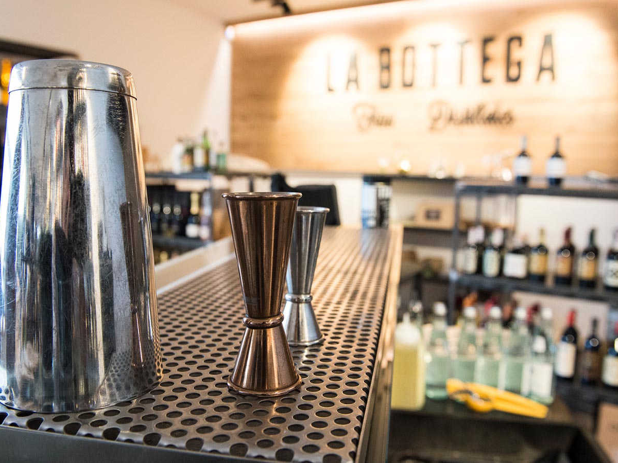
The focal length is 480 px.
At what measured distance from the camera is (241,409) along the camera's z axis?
36 centimetres

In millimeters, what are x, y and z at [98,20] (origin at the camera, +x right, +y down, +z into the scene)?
(-1687, -1690, 3852)

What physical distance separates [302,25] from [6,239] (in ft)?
16.7

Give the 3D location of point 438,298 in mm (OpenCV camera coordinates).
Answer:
(1094, 571, 4121)

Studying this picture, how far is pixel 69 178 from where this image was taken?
351 mm

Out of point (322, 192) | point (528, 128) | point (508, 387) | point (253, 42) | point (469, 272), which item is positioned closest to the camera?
point (322, 192)

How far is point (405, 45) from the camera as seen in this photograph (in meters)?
4.51

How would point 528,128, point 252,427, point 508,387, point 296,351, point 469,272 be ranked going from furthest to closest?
point 528,128 → point 469,272 → point 508,387 → point 296,351 → point 252,427

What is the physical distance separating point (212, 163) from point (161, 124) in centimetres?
126

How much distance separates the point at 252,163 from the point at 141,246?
3.73 m

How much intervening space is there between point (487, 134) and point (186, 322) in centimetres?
413

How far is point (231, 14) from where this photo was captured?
502cm

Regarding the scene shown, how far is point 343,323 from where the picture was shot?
1.94 ft

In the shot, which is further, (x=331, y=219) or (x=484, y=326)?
(x=484, y=326)

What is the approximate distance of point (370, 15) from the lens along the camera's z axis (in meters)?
4.66

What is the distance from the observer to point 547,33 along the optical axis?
13.1ft

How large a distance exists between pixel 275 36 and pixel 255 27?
11.6 inches

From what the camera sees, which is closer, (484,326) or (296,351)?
(296,351)

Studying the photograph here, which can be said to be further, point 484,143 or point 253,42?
point 253,42

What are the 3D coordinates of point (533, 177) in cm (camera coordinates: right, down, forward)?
(186, -45, 403)

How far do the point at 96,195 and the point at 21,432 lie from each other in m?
0.17

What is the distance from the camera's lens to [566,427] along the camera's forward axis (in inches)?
53.8

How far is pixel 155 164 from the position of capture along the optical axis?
4080 mm
